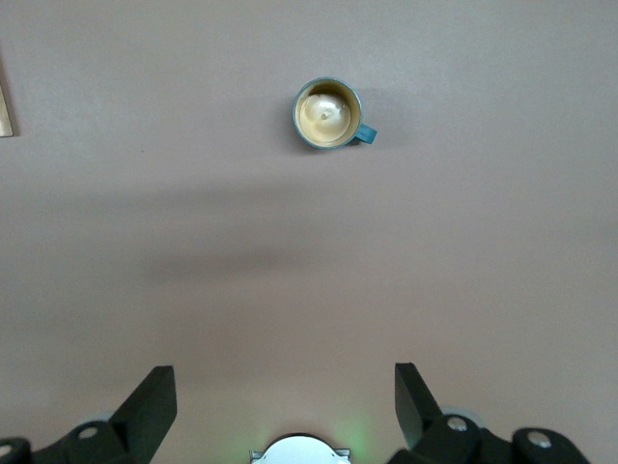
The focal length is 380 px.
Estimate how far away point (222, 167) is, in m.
0.561
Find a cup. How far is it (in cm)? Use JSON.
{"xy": [326, 111], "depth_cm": 53.2}
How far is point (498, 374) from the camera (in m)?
0.652
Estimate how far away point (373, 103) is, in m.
0.530
